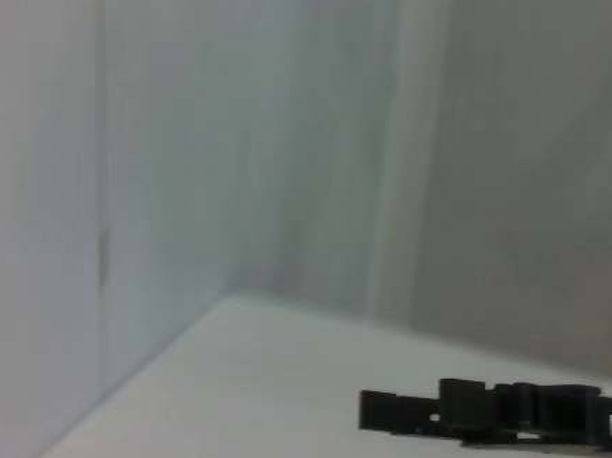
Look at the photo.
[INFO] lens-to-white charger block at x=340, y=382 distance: Not in the image
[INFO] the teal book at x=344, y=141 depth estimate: Not found
[INFO] the point at x=350, y=252 to the point at x=556, y=163 dist: 44.3cm
